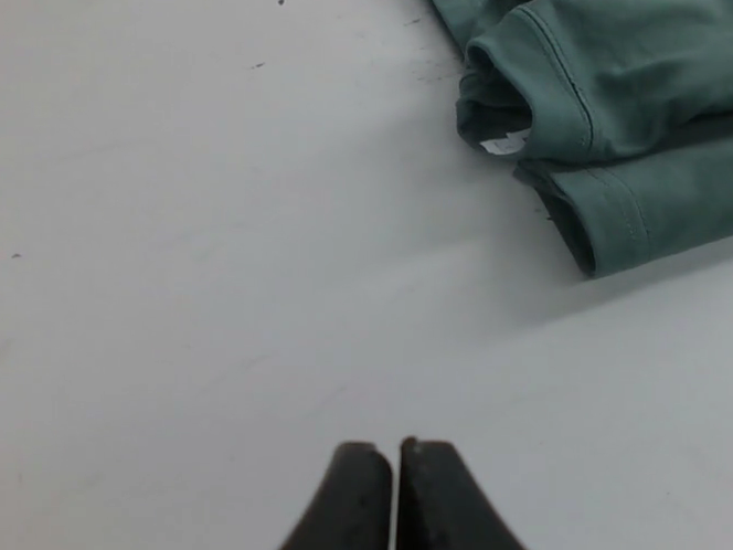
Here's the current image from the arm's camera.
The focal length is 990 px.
Looking at the spot at (421, 267) and the spot at (601, 453), the one further back is the spot at (421, 267).
The segment joining the spot at (347, 319) and the spot at (601, 453) has a length of 107 mm.
Looking through the camera, the spot at (616, 361) is about 359 mm away.
The spot at (81, 32) appears at a camera distance of 502 mm.
The spot at (76, 208) is at a depth of 433 mm.
The camera's distance to the spot at (347, 319) comes out to 383 mm.
